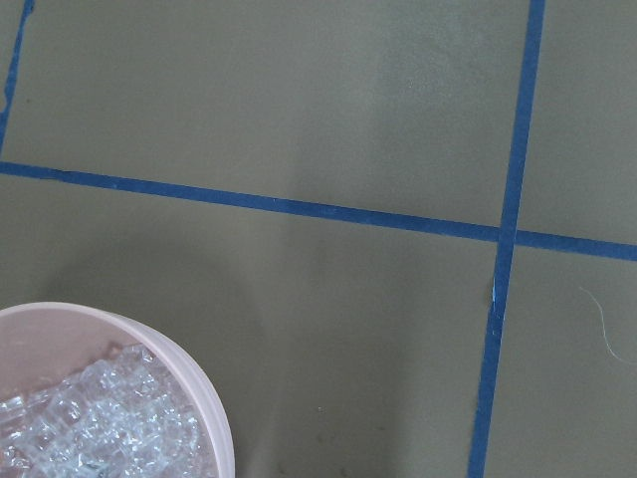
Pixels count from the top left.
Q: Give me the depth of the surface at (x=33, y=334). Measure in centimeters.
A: Roughly 28.1 cm.
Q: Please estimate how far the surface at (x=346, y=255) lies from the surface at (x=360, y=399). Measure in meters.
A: Looks like 0.098 m.
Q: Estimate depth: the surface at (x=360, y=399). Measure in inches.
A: About 12.3 in.
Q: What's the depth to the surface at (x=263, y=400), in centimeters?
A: 32.2 cm.
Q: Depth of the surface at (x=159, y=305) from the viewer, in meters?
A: The depth is 0.341 m.
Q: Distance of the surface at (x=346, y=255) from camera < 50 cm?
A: Yep.
